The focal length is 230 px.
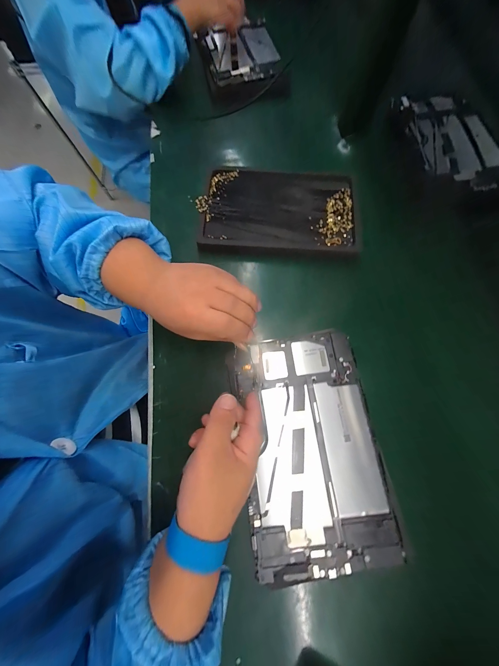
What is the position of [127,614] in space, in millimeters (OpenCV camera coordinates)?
(-87, 201, 164)

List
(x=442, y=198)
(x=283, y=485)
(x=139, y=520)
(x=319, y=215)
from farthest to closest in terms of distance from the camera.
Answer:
(x=442, y=198) → (x=319, y=215) → (x=139, y=520) → (x=283, y=485)

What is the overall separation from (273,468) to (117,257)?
27.0cm

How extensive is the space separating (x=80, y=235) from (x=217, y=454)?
219 millimetres

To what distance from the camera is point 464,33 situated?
2.306ft

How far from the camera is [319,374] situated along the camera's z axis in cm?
27.9

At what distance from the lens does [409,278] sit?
0.476 meters

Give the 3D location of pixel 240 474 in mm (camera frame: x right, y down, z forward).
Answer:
(-7, 113, 183)

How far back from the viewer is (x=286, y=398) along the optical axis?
274 millimetres

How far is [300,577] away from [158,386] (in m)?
0.255

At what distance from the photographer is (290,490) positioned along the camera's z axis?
0.806 feet

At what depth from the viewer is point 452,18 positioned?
67.5 centimetres

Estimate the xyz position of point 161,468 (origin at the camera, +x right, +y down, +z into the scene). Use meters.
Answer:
(-0.108, 0.166, 0.281)

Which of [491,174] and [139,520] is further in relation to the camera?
[491,174]

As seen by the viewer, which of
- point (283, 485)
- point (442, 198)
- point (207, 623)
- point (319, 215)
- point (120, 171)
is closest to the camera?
point (207, 623)

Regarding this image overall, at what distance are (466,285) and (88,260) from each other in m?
0.617

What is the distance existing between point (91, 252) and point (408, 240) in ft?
1.720

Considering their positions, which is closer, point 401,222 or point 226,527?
point 226,527

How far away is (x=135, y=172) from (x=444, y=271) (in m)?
0.850

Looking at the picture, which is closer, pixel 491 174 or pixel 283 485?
pixel 283 485

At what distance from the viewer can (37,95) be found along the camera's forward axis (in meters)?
0.915

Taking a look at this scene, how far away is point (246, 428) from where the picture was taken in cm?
21.1

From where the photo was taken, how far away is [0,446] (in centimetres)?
16.0
